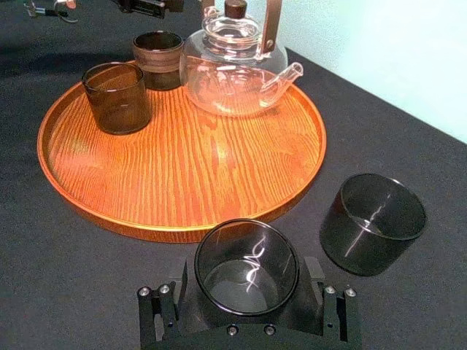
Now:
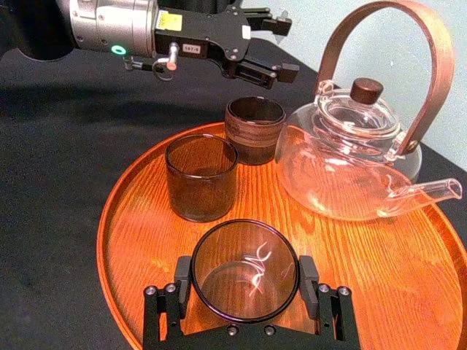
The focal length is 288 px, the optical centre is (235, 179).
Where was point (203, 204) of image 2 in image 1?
[123, 117]
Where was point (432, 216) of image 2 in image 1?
[305, 105]
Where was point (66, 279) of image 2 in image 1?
[19, 187]
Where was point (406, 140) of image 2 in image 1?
[263, 40]
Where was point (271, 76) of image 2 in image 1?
[161, 6]
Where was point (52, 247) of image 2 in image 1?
out of view
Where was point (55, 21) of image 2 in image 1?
out of view
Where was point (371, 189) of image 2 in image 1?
[252, 86]
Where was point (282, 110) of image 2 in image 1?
[180, 38]
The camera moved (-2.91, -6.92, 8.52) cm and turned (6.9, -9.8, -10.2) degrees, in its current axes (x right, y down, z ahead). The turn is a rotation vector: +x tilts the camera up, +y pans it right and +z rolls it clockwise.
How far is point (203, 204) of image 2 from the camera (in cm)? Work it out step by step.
Match in image 1: (123, 117)
Lens distortion: small
With the camera's turn undone = (123, 117) rotated by (-6.9, 9.8, 10.2) degrees = (187, 141)
Disparity in y = 141 − 204 = -63 px
Pixels from centre = 141 − 179 = -38 px
Depth = (focal length × move down − pixels from centre × move ahead) ÷ disparity = (288 × (-6.92) − (-38) × 8.52) ÷ (-63) = (-1992.96 − (-323.76)) ÷ (-63) = -1669.2 ÷ (-63) = 26.5 cm
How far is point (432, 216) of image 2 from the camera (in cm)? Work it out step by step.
Match in image 1: (305, 105)
Lens distortion: small
With the camera's turn undone = (305, 105) rotated by (-6.9, 9.8, 10.2) degrees = (367, 156)
Disparity in x = 367 − 432 = -65 px
Pixels from centre = 367 − 235 = 132 px
Depth = (focal length × move right − pixels from centre × move ahead) ÷ disparity = (288 × (-2.91) − 132 × 8.52) ÷ (-65) = (-838.08 − 1124.64) ÷ (-65) = -1962.72 ÷ (-65) = 30.2 cm
